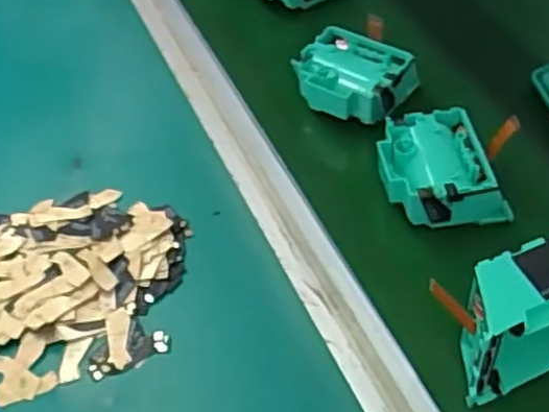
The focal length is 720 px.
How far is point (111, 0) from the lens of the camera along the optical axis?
2.228 feet

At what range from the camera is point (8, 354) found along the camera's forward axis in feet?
1.38

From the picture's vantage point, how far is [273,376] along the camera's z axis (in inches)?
15.92

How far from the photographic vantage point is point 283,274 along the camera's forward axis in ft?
1.47

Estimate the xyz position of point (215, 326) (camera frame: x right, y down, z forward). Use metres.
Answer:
(-0.035, 0.073, 0.429)

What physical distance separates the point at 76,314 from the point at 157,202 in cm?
10.6

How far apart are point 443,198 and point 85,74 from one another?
363 mm

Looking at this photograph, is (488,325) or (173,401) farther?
(173,401)

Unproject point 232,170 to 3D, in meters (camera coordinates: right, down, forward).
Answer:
(-0.030, -0.025, 0.513)

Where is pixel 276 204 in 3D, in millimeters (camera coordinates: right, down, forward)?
(1, 0, 484)

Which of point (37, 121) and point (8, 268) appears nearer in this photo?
point (8, 268)

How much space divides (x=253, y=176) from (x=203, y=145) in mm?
53

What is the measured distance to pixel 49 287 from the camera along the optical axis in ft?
1.43

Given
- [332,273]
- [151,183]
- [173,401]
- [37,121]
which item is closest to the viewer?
[173,401]

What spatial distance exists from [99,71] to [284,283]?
306mm

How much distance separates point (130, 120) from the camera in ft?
1.93

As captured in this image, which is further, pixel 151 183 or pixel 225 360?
pixel 151 183

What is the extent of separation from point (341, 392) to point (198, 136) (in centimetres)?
23.4

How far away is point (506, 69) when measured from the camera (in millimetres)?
571

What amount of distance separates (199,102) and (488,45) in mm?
244

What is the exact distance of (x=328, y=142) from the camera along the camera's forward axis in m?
0.54

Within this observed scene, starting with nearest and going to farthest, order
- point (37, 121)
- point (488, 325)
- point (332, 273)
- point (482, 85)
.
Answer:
point (488, 325)
point (332, 273)
point (482, 85)
point (37, 121)

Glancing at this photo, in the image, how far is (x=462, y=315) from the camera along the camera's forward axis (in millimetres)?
384
